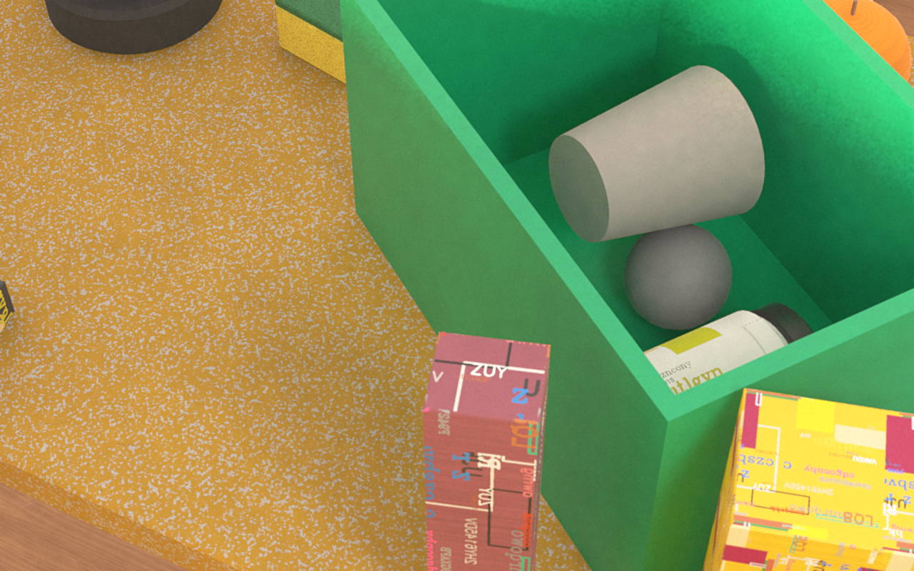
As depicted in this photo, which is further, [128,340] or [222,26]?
[222,26]

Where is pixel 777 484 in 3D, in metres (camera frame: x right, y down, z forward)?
(0.117, 0.073, 0.585)

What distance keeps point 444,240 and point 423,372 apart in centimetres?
9.0

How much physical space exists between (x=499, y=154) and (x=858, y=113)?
23.3 centimetres

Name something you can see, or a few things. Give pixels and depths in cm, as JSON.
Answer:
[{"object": "ball", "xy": [678, 276], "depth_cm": 81.5}]

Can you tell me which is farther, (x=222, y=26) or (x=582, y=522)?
(x=222, y=26)

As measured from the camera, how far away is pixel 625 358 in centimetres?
63.4

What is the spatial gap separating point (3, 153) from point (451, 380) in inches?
17.36

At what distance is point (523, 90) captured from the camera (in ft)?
2.943

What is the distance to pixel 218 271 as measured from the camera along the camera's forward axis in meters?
0.887

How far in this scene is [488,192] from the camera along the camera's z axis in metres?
0.703

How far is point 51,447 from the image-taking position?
812mm

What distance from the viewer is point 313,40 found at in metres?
0.976

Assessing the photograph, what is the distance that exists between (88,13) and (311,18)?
138mm

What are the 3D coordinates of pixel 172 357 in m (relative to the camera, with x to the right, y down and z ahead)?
(-0.151, 0.038, 0.849)

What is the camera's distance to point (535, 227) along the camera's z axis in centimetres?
67.9

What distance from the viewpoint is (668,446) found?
0.630 metres

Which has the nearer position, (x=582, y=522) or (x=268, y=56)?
(x=582, y=522)
